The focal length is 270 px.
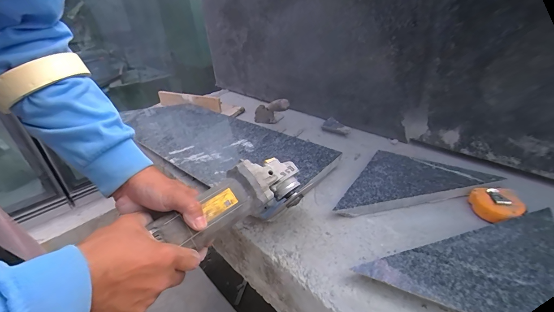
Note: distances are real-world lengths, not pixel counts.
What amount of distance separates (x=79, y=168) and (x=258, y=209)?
0.215 meters

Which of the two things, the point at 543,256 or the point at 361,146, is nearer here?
the point at 543,256

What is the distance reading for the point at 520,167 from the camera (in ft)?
1.577

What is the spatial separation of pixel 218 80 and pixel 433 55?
797mm

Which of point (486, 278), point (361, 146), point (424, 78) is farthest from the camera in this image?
point (361, 146)

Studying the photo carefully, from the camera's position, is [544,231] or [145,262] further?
[544,231]

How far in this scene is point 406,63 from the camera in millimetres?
535

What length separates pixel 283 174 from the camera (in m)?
0.371

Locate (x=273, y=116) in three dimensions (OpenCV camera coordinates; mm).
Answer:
(-11, -110, 771)

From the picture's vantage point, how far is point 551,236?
1.136 feet

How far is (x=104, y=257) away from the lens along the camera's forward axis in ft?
0.838

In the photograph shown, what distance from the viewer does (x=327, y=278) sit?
0.341 metres

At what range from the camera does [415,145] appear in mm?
592

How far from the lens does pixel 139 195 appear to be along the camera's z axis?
31.8 cm

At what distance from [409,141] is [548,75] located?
237 millimetres

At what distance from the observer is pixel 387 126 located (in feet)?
2.082

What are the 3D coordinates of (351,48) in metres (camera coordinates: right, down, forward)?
(0.170, -0.245, 0.627)

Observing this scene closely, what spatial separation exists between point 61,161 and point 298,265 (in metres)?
1.084

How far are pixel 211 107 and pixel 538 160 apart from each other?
756mm

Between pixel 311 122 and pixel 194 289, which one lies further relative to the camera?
pixel 194 289

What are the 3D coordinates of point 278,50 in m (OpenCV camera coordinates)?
(0.003, -0.309, 0.801)

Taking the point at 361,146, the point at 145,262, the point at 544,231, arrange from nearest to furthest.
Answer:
the point at 145,262 → the point at 544,231 → the point at 361,146

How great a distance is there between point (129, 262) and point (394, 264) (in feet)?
0.957
